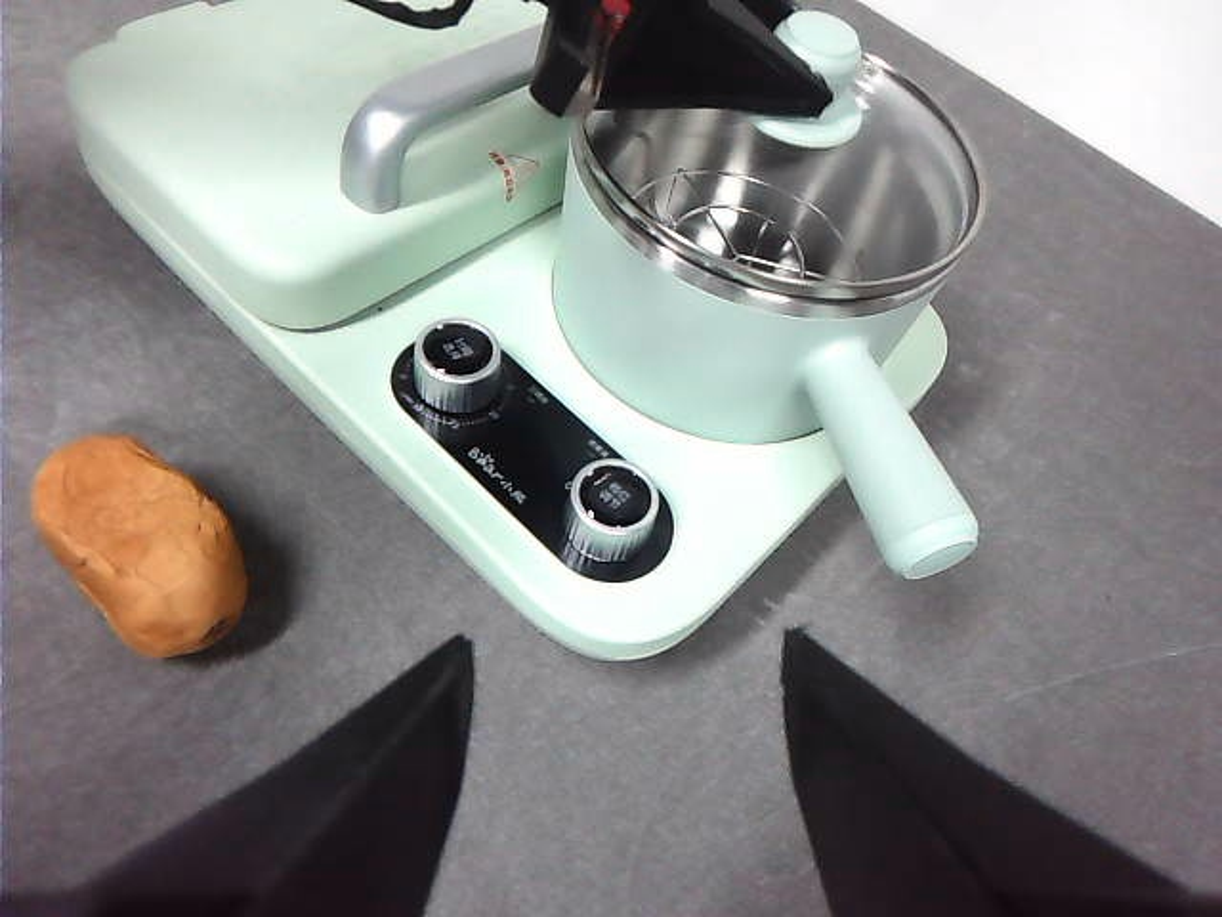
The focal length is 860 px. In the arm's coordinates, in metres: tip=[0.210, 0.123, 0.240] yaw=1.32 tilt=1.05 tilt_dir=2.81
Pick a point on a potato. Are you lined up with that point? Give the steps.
Potato: at (142, 539)
Where the gripper would land, going straight down: below the picture
Error right in the picture ≈ -0.146 m
Error up in the picture ≈ 0.108 m
Picture right, in the arm's axes = (cos(yaw), sin(yaw)) = (cos(1.32), sin(1.32)) = (0.248, 0.969)
Picture up, in the arm's axes = (-sin(yaw), cos(yaw)) = (-0.969, 0.248)
Move = error right * picture right + error up * picture up = -0.146 * (0.248, 0.969) + 0.108 * (-0.969, 0.248) = (-0.141, -0.115) m
New position = tip + move = (0.210, 0.123) + (-0.141, -0.115) = (0.069, 0.008) m
Distance to move = sqrt((-0.141)^2 + (-0.115)^2) = 0.182 m
Lined up (within 0.02 m)? 0.182 >= 0.02, so no
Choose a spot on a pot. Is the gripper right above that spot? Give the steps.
Pot: at (745, 268)
Where the gripper would land, going straight down: below the picture
Error right in the picture ≈ 0.047 m
Error up in the picture ≈ 0.173 m
Picture right, in the arm's axes = (cos(yaw), sin(yaw)) = (cos(1.32), sin(1.32)) = (0.248, 0.969)
Picture up, in the arm's axes = (-sin(yaw), cos(yaw)) = (-0.969, 0.248)
Move = error right * picture right + error up * picture up = 0.047 * (0.248, 0.969) + 0.173 * (-0.969, 0.248) = (-0.156, 0.088) m
New position = tip + move = (0.210, 0.123) + (-0.156, 0.088) = (0.054, 0.211) m
Distance to move = sqrt((-0.156)^2 + 0.088^2) = 0.179 m
Lined up (within 0.02 m)? 0.179 >= 0.02, so no
